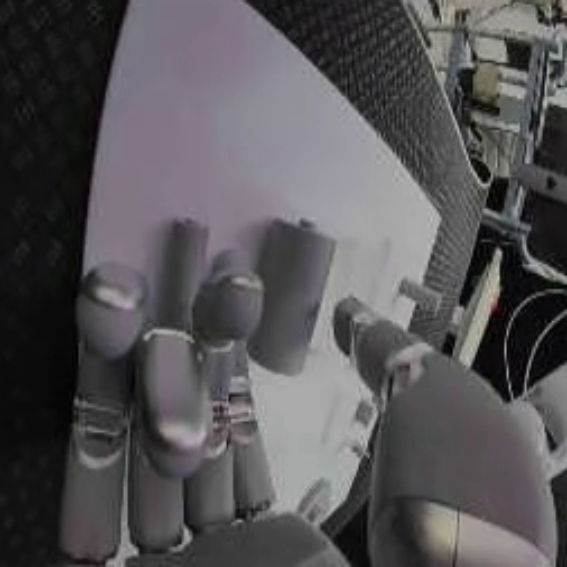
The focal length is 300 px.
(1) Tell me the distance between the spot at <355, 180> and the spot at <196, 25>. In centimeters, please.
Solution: roughly 12.8 cm
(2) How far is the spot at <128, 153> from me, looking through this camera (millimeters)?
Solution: It's 94 mm away.
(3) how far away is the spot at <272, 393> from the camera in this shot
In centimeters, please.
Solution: Estimated at 19.1 cm.
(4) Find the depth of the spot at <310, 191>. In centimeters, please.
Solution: I'd say 16.8 cm.
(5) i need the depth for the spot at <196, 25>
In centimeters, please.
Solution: Maybe 9.8 cm.
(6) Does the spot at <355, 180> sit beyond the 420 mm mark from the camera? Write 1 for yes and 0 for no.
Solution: 0
